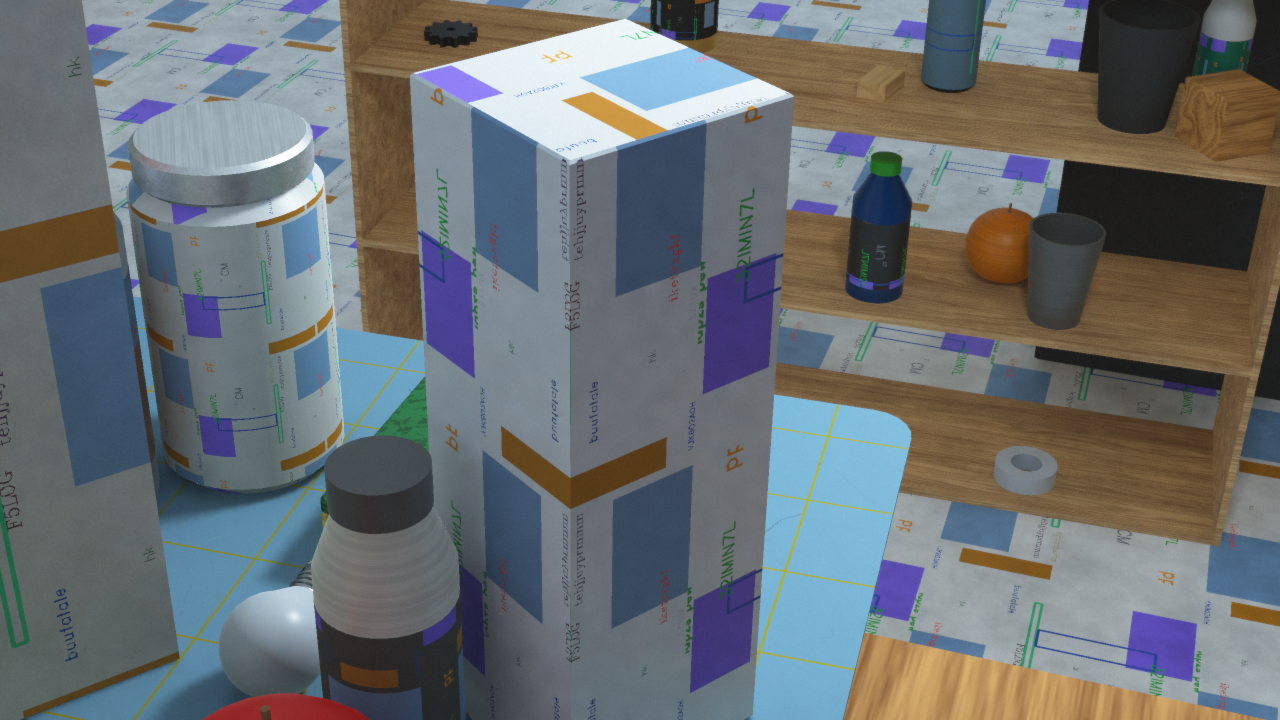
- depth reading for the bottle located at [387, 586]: 49.1 cm.
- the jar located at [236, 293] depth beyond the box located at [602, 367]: 16.5 cm.
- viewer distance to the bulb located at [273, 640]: 55.2 cm.
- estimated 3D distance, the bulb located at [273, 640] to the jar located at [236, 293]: 13.4 cm.
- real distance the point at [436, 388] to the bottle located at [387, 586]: 6.0 cm.
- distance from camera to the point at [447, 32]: 178.4 cm.
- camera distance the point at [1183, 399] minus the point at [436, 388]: 145.7 cm.
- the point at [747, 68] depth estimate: 174.0 cm.
